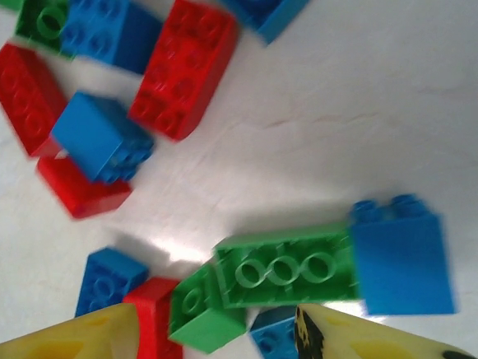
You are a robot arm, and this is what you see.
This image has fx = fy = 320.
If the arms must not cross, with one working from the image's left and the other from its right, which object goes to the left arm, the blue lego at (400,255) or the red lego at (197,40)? the red lego
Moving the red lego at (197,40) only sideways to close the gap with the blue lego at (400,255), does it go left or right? right
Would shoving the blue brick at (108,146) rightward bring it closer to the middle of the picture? yes
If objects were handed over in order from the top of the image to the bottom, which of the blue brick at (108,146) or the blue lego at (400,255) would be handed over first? the blue brick
